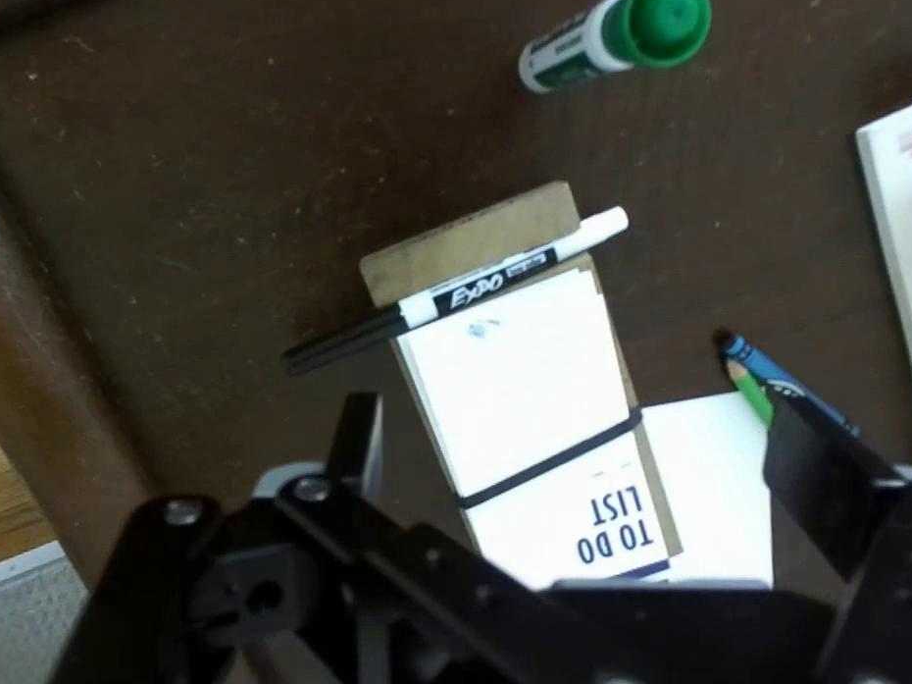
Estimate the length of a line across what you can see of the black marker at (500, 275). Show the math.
Real size ≈ 13.9 cm
Edge pixels: (286, 369), (626, 220)
Apparent size = √((626 − 286)² + (369 − 220)²) = 371 px
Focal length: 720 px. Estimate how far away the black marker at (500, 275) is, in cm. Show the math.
Distance from the camera = focal length × real size ÷ apparent size = 720 × 13.9 ÷ 371 = 27.0 cm
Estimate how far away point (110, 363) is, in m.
0.28
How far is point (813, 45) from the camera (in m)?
0.27
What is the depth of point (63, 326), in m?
0.27
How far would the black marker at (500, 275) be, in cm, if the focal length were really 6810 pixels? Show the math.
Distance from the camera = focal length × real size ÷ apparent size = 6810 × 13.9 ÷ 371 = 255.1 cm
